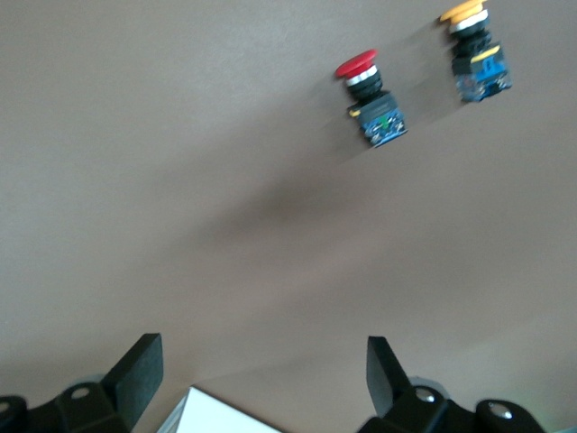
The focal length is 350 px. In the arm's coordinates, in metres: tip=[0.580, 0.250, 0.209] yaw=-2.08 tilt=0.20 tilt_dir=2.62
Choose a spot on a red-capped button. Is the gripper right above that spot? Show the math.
Red-capped button: at (359, 63)
Where the gripper would land: (278, 210)
Error right in the image ≈ 0.071 m
Error up in the image ≈ 0.139 m
Image right, in the arm's axes = (cos(yaw), sin(yaw)) = (cos(-2.08), sin(-2.08)) = (-0.487, -0.873)
Image up, in the arm's axes = (-sin(yaw), cos(yaw)) = (0.873, -0.487)
Move = error right × image right + error up × image up = 0.071 × (-0.487, -0.873) + 0.139 × (0.873, -0.487) = (0.087, -0.130) m
New position = tip + move = (0.580, 0.250) + (0.087, -0.130) = (0.667, 0.120) m
Distance to move = √(0.087² + (-0.130)²) = 0.156 m
Lined up (within 0.02 m)? 0.156 ≥ 0.02, so no
